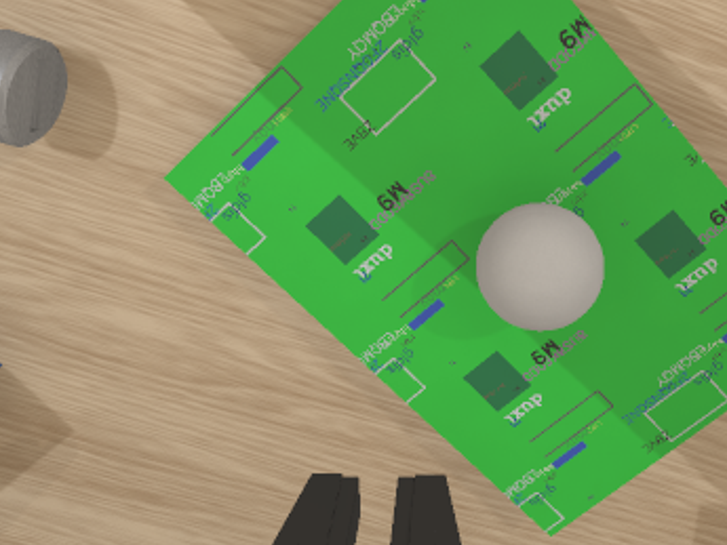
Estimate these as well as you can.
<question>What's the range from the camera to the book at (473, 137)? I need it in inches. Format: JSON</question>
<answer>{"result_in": 8.9}</answer>
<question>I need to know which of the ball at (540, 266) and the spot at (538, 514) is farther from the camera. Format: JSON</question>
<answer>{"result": "spot at (538, 514)"}</answer>
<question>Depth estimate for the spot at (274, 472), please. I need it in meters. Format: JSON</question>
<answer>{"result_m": 0.317}</answer>
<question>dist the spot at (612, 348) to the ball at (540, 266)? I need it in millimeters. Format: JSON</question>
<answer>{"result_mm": 74}</answer>
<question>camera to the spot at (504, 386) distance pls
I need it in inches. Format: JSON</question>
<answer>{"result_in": 10.3}</answer>
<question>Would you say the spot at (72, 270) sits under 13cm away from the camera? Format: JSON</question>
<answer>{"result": false}</answer>
